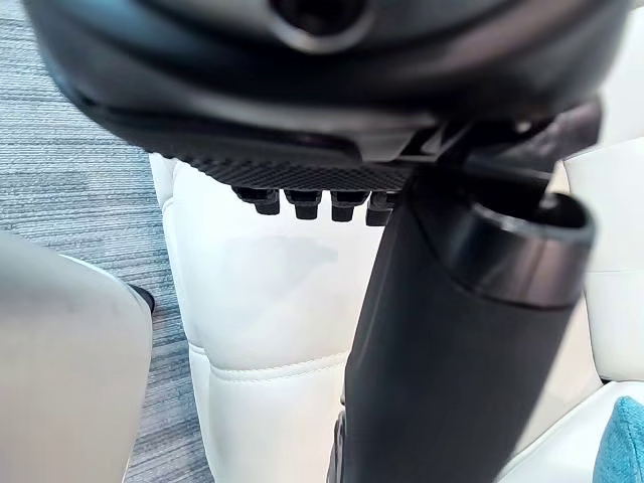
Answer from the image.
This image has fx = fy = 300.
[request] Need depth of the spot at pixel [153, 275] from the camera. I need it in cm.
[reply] 58.6cm
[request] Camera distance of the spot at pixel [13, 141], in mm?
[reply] 500mm
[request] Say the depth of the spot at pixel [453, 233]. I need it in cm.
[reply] 4.8cm
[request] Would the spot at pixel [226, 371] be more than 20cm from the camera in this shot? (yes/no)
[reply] yes
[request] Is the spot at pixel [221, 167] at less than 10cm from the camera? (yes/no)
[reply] yes
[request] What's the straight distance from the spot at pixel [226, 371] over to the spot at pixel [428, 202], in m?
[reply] 0.282m
